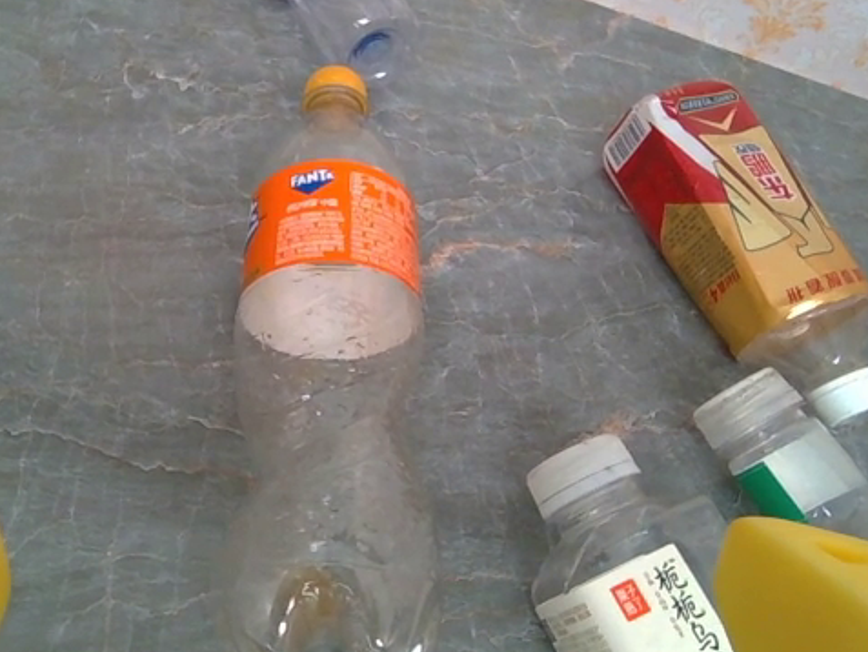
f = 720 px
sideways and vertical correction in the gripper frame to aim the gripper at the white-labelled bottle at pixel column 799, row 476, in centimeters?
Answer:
right by 17.2 centimeters, down by 11.6 centimeters
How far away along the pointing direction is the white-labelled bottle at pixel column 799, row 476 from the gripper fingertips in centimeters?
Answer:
approx. 15.2 centimeters
